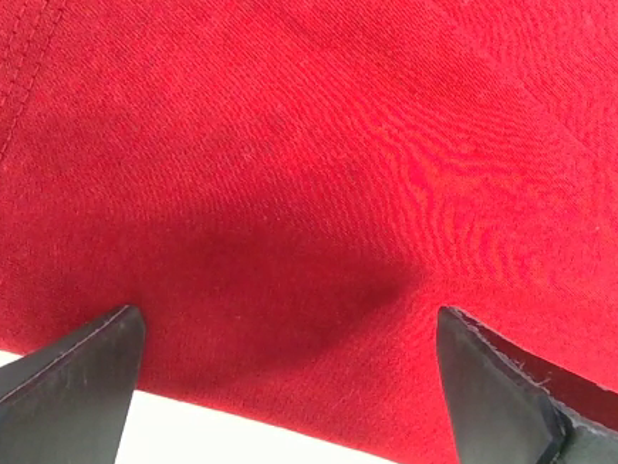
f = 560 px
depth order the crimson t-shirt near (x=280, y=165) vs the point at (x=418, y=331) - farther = point at (x=418, y=331)
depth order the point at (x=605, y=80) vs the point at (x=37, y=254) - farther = point at (x=605, y=80)
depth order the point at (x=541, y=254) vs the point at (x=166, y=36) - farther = point at (x=541, y=254)
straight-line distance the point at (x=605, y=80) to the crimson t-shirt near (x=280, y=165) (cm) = 10.1
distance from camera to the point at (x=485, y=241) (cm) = 17.0
